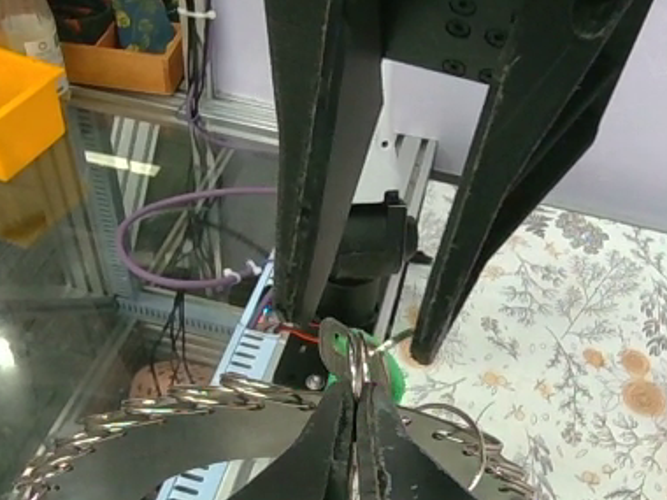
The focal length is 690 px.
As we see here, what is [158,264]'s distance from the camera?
0.666 meters

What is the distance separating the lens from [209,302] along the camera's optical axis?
0.635 m

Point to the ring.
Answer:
(199, 407)

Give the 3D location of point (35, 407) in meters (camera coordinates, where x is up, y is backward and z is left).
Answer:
(-0.124, -0.538, 0.233)

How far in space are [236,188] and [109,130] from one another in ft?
0.574

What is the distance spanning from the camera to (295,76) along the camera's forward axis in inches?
5.40

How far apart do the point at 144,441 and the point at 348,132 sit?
0.278 feet

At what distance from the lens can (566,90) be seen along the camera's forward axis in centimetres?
12.4

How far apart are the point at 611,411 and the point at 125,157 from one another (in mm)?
568

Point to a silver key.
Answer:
(360, 351)

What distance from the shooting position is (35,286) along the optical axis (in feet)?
2.073

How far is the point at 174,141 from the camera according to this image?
0.812m

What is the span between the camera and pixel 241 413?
0.155m

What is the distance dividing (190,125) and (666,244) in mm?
562

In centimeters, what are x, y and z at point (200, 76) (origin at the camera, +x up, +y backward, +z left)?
(20.5, -84.3, 15.7)

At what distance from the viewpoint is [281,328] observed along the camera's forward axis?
0.617 m

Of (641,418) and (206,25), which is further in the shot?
(206,25)

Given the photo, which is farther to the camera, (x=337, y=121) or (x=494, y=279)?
(x=494, y=279)

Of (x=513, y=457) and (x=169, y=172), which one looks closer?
(x=513, y=457)
